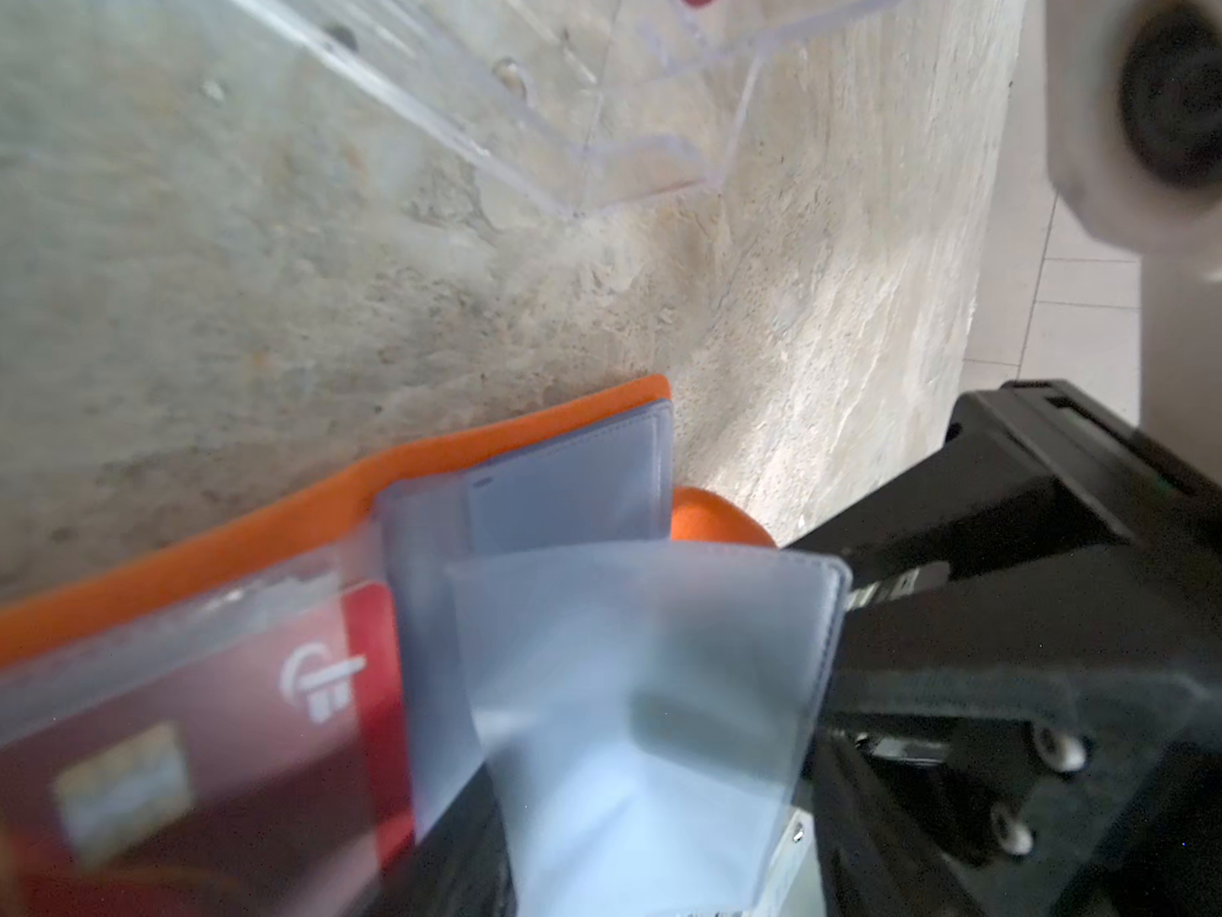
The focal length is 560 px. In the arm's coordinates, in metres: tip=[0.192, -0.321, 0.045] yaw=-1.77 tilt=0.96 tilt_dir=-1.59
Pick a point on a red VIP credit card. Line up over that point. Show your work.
Red VIP credit card: at (224, 792)
Spot straight below the gripper: (506, 673)
Offset right in the picture ≈ -0.048 m
Offset up in the picture ≈ 0.020 m (measured parallel to the ground, though from here the point appears below the landing spot)
Picture right, in the arm's axes = (cos(yaw), sin(yaw)) = (cos(-1.77), sin(-1.77)) = (-0.198, -0.980)
Picture up, in the arm's axes = (-sin(yaw), cos(yaw)) = (0.980, -0.198)
Move = offset right · picture right + offset up · picture up = -0.048 · (-0.198, -0.980) + 0.020 · (0.980, -0.198) = (0.029, 0.043) m
Target = tip + move = (0.192, -0.321) + (0.029, 0.043) = (0.221, -0.278) m
Length of the move = √(0.029² + 0.043²) = 0.052 m
Lined up already (within 0.02 m)? 0.052 ≥ 0.02, so no
